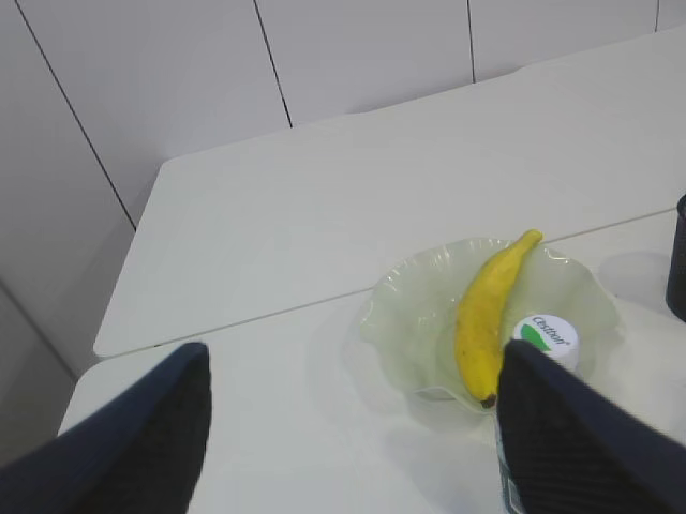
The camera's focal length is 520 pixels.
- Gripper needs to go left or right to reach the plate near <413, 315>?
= right
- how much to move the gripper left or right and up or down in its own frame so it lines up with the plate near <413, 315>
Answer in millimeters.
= right 66, down 192
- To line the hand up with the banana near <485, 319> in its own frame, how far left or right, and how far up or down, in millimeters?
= right 122, down 164
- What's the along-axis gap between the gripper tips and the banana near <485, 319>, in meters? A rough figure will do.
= 0.32
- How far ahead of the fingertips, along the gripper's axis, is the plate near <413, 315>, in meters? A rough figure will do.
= 0.37
